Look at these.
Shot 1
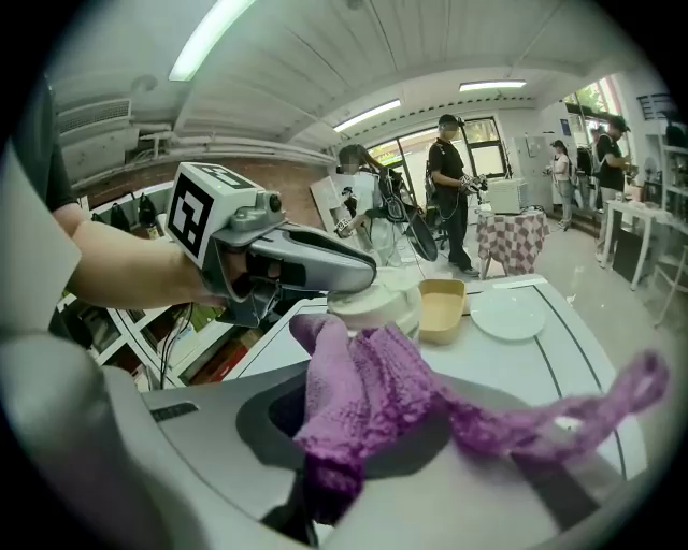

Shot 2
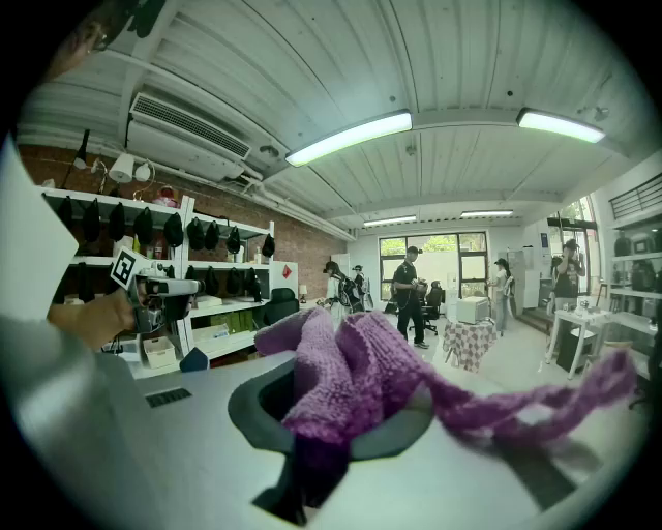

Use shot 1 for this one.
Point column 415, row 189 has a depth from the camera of 4.1 m.
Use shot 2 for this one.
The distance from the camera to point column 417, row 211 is 3.9 m.
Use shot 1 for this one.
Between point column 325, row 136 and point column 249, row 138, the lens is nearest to point column 249, row 138.
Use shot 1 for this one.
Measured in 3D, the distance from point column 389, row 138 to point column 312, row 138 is 2.1 m.
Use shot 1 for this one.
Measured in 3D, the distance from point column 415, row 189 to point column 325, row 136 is 2.8 m.
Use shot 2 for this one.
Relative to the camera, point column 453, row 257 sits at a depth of 4.5 m.
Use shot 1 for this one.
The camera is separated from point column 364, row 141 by 3.7 m.
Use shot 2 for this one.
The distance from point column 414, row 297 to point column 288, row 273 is 2.1 m.
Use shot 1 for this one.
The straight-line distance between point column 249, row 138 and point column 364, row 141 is 3.0 m.
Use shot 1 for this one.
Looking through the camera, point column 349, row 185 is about 4.5 m away.
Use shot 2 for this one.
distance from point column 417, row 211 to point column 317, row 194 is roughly 2.8 m
